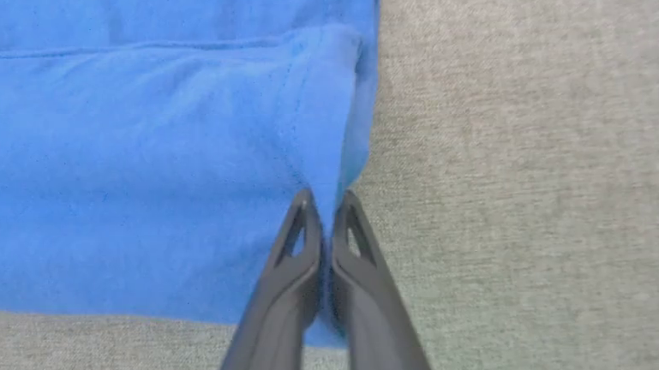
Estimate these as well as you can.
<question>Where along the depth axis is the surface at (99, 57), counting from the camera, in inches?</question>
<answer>around 5.7 in</answer>
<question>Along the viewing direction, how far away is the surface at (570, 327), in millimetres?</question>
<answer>around 138 mm</answer>
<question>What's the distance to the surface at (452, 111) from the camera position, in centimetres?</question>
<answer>around 14.4 cm</answer>
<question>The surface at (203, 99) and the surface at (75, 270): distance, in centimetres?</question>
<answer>around 7.4 cm</answer>
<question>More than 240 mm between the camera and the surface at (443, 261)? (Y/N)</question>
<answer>N</answer>
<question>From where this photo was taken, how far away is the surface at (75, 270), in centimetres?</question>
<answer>around 14.4 cm</answer>
